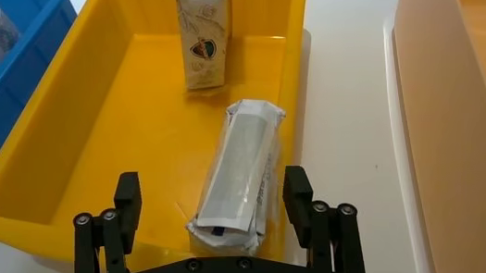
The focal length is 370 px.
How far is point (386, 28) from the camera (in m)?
0.332
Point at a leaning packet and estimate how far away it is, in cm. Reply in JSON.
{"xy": [243, 155], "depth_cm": 15.9}
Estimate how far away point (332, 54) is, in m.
0.326
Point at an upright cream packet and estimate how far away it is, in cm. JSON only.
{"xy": [204, 18], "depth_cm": 25.3}
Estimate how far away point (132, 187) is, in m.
0.169
